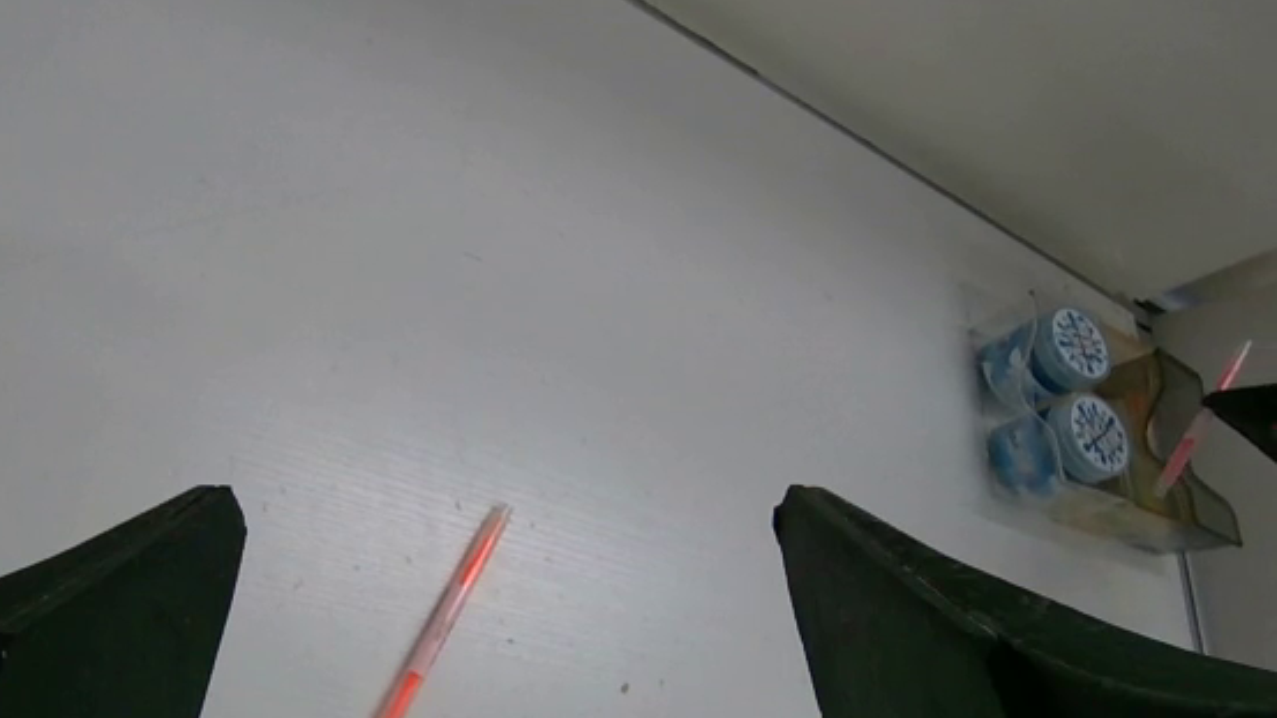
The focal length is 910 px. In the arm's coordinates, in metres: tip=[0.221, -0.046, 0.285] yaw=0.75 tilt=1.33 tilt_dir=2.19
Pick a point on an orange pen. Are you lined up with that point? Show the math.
Orange pen: pixel (437, 629)
Spot straight below the gripper: (211, 683)
Offset right in the image ~ 0.101 m
Offset up in the image ~ 0.030 m
Image right, in the arm's axes = (cos(yaw), sin(yaw)) = (cos(0.75), sin(0.75)) = (0.732, 0.682)
Image up, in the arm's axes = (-sin(yaw), cos(yaw)) = (-0.682, 0.732)
Move = offset right * image right + offset up * image up = 0.101 * (0.732, 0.682) + 0.030 * (-0.682, 0.732) = (0.053, 0.091) m
Target = tip + move = (0.221, -0.046) + (0.053, 0.091) = (0.274, 0.045) m
Length of the move = sqrt(0.053**2 + 0.091**2) = 0.105 m
Lined up (within 0.02 m)? 0.105 >= 0.02, so no
